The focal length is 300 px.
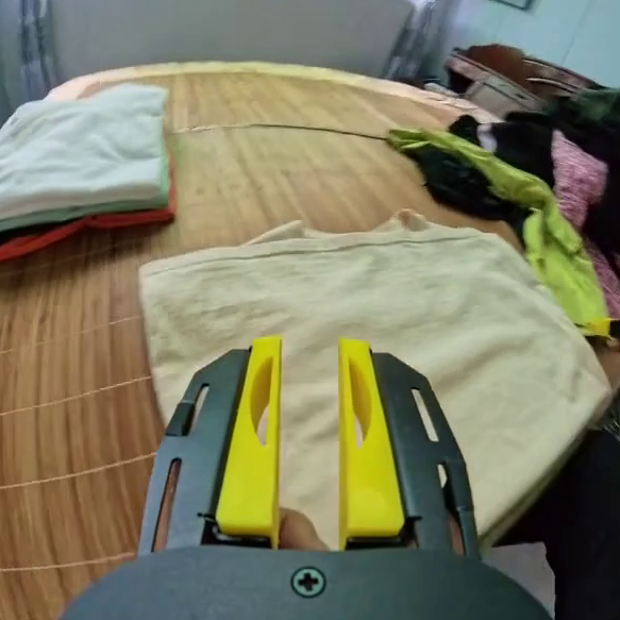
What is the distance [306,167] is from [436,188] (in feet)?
0.850

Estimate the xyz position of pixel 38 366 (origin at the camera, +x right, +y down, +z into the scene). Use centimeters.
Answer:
(-25.4, 4.4, 20.8)

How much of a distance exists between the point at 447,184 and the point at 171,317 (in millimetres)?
566

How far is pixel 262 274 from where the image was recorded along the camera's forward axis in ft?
0.992

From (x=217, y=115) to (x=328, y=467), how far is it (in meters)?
0.716

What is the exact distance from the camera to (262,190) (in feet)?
1.391

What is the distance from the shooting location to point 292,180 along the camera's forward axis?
0.459m

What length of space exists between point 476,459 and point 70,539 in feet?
1.152

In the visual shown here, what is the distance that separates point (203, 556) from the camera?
0.140ft

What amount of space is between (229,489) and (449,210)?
603 mm

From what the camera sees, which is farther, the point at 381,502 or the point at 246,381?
the point at 246,381

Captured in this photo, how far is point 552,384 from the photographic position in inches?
12.14

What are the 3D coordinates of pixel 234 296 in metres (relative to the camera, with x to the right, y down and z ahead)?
(-0.070, -0.014, 0.277)

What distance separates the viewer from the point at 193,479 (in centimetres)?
6.4

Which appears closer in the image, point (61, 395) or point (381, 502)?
point (381, 502)

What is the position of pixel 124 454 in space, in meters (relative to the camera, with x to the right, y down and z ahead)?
(-0.144, 0.107, 0.187)

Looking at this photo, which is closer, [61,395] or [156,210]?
[61,395]

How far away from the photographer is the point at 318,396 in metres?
0.233

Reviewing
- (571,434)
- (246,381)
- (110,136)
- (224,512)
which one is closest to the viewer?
(224,512)

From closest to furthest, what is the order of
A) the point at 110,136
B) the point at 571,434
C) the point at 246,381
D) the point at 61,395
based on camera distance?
the point at 246,381, the point at 61,395, the point at 571,434, the point at 110,136

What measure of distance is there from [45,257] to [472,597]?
17.82 inches

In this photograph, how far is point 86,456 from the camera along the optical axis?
178 mm

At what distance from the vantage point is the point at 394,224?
42.6cm
